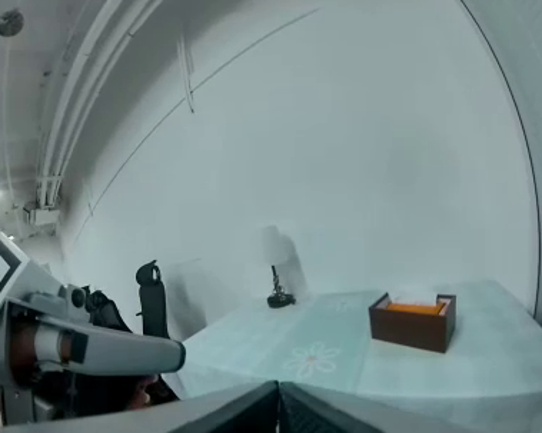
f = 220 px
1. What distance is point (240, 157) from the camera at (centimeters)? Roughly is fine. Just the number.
118
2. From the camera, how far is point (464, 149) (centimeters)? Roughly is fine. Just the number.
67
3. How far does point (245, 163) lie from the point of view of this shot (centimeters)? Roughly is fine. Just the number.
117
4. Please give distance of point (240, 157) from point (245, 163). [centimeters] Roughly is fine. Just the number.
4
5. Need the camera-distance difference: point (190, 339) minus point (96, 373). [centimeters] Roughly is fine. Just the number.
68
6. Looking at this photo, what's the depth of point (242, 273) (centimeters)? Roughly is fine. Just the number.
121
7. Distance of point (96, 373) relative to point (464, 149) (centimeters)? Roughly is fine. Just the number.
109
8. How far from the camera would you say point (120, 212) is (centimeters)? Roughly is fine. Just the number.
197
